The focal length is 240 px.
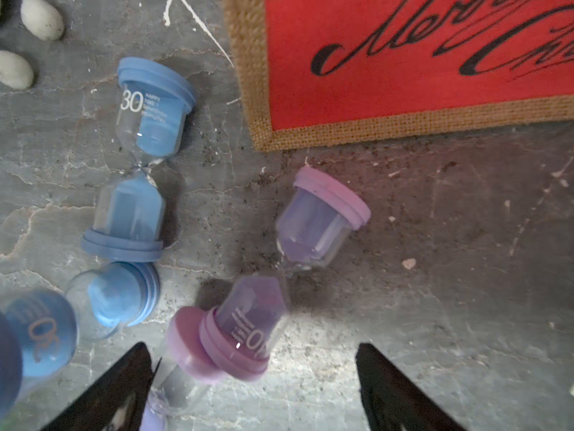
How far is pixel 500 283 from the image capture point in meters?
0.16

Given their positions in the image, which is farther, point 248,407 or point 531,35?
point 248,407

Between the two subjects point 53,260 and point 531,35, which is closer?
point 531,35

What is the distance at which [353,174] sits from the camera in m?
0.16

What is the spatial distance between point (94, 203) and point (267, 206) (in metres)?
0.12

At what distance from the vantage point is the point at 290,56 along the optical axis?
9.7 cm

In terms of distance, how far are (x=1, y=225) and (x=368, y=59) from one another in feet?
0.84

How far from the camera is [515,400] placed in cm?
15.9

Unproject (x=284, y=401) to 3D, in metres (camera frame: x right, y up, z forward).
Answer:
(-0.002, -0.111, 0.155)

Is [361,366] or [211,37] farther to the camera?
[211,37]

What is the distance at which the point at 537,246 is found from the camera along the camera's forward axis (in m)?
0.16

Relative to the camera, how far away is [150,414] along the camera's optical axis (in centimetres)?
13.2

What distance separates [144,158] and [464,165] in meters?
0.19

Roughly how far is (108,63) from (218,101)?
85 mm

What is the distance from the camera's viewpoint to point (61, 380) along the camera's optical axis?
0.15 meters

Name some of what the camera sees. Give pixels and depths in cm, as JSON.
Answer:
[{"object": "purple hourglass", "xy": [282, 276], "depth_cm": 15.6}]

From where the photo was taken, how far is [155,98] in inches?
4.80

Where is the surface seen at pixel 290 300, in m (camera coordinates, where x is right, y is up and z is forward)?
(0.001, -0.049, 0.150)
